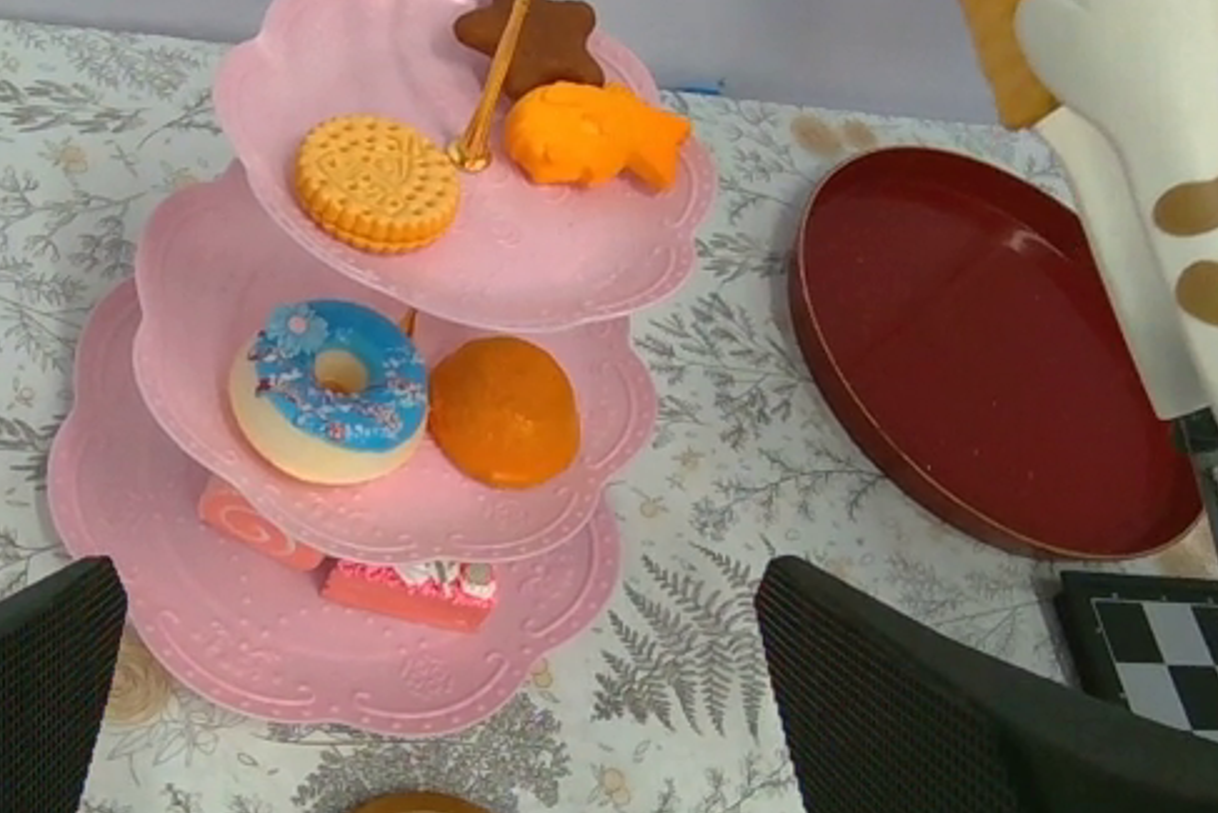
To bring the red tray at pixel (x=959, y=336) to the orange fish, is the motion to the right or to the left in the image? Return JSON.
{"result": "left"}
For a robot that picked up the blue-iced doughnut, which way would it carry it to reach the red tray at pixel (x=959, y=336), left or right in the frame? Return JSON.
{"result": "right"}
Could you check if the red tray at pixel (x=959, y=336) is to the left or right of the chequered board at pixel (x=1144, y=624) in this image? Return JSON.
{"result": "left"}
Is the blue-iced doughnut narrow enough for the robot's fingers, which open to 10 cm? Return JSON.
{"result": true}
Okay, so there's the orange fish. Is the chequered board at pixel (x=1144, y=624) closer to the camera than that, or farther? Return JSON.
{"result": "farther"}
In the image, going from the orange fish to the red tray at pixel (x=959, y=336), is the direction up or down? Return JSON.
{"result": "down"}
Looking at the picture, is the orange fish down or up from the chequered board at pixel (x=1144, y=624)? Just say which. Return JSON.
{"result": "up"}
